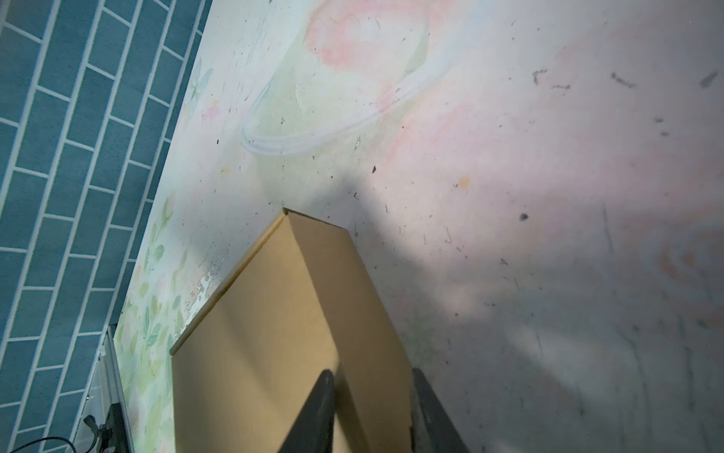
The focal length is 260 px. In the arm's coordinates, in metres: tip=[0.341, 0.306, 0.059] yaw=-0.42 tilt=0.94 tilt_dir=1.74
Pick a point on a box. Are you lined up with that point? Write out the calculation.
Box: at (292, 318)
Going straight down, the gripper lands at: (365, 383)
Error right in the picture ≈ -0.034 m
Error up in the picture ≈ 0.021 m
Picture right, in the arm's axes = (cos(yaw), sin(yaw)) = (cos(-0.42), sin(-0.42)) = (0.913, -0.408)
Picture up, in the arm's axes = (-sin(yaw), cos(yaw)) = (0.408, 0.913)
Move = error right * picture right + error up * picture up = -0.034 * (0.913, -0.408) + 0.021 * (0.408, 0.913) = (-0.022, 0.033) m
Goal = tip + move = (0.341, 0.306) + (-0.022, 0.033) = (0.319, 0.339) m
Length of the move = sqrt((-0.022)^2 + 0.033^2) = 0.040 m
Lined up (within 0.02 m)? 0.040 >= 0.02, so no
